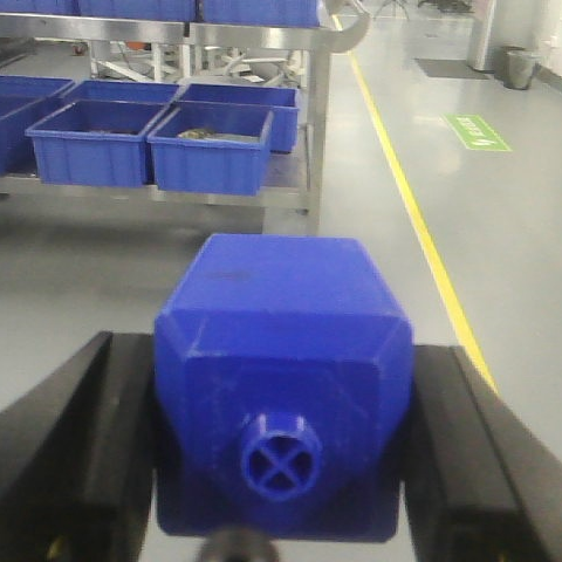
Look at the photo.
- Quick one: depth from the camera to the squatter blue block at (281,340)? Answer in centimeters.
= 9.1
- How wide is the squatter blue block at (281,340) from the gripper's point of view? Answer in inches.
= 1.6
